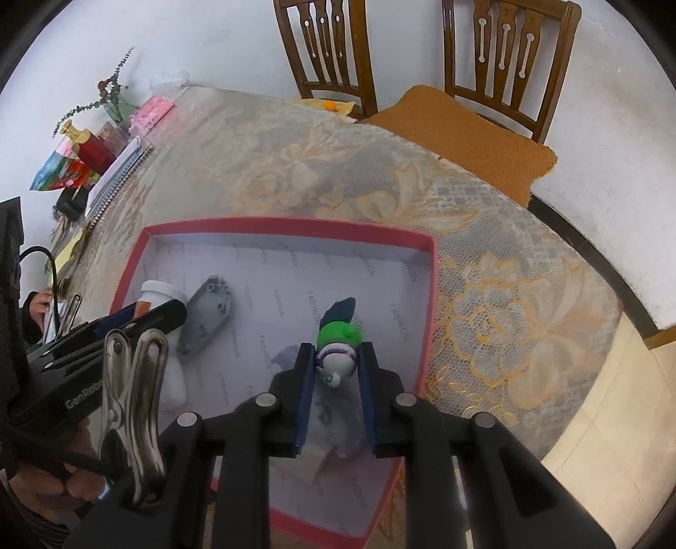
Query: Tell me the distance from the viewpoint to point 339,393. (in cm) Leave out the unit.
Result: 14
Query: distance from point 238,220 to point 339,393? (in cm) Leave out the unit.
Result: 13
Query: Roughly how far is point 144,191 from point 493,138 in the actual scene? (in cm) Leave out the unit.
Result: 80
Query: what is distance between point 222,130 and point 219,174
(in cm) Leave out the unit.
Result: 12
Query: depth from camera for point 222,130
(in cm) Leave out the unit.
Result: 31
